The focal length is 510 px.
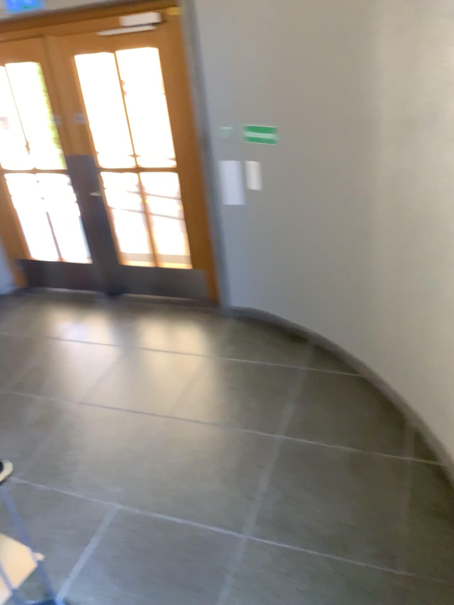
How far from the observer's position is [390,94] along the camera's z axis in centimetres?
245

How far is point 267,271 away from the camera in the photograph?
396 centimetres

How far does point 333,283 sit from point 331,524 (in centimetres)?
155

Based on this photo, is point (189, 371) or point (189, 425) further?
point (189, 371)

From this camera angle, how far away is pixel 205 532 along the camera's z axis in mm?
2510

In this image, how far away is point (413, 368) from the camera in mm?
2814

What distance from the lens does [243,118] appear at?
11.3 ft

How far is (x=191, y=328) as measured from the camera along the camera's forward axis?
4.20 metres

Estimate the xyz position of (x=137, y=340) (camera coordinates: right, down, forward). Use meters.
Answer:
(-0.72, 0.36, 4.12)

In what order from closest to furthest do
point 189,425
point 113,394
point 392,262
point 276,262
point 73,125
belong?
point 392,262 < point 189,425 < point 113,394 < point 276,262 < point 73,125

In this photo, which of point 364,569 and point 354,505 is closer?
point 364,569

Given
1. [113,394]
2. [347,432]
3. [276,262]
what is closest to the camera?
[347,432]

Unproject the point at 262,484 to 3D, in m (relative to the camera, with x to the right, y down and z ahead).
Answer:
(0.20, 1.01, 2.72)

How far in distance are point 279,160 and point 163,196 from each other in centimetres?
120

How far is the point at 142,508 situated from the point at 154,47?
3049mm

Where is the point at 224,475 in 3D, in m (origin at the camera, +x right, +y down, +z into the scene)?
(-0.01, 0.99, 2.81)

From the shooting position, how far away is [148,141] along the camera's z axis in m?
4.02

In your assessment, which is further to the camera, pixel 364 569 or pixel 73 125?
pixel 73 125

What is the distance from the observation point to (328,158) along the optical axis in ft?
10.00

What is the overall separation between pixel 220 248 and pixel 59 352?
1542mm

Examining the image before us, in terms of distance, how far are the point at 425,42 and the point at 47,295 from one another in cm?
398

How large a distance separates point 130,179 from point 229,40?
1.46 metres

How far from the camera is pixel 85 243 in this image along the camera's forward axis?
4.72 meters
